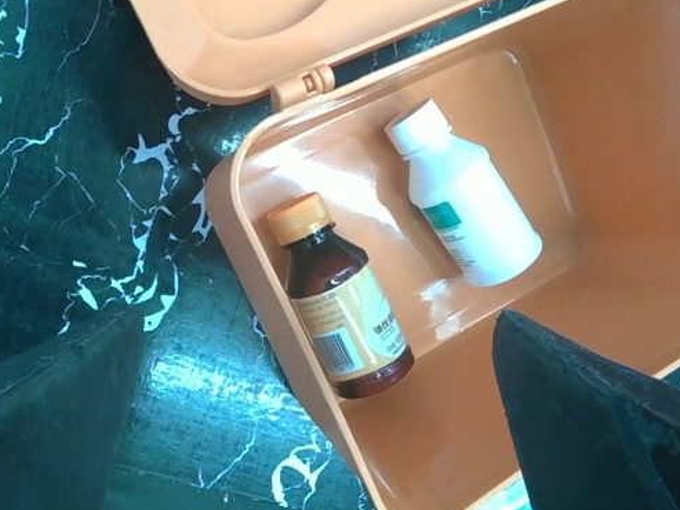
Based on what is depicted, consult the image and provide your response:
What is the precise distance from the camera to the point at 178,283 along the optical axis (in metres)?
0.299

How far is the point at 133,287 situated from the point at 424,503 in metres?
0.169

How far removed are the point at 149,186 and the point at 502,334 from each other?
20.5 centimetres

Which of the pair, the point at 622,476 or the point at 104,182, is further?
the point at 104,182

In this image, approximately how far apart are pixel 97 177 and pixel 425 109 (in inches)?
6.41

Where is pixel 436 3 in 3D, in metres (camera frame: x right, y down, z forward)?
(0.035, -0.091, 0.215)

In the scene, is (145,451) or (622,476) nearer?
(622,476)

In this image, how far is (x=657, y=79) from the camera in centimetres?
27.9

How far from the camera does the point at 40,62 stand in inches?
10.70

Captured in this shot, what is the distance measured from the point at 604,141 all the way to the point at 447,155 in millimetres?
94

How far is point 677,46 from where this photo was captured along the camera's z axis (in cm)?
26.3

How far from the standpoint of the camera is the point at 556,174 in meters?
0.364

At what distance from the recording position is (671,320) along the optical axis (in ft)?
0.906

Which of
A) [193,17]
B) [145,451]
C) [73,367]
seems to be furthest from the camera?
[145,451]

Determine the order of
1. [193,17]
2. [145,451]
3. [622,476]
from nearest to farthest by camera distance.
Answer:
[622,476] < [193,17] < [145,451]

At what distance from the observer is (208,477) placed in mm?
312

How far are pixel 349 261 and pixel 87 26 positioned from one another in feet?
0.547

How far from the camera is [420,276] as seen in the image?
33.9cm

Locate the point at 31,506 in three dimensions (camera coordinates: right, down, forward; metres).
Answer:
(-0.049, 0.040, 0.093)

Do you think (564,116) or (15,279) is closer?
(15,279)

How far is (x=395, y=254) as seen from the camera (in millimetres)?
333

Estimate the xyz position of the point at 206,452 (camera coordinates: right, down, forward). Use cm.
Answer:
(-7.0, 10.3, 31.0)

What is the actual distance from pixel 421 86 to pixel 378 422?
181 millimetres
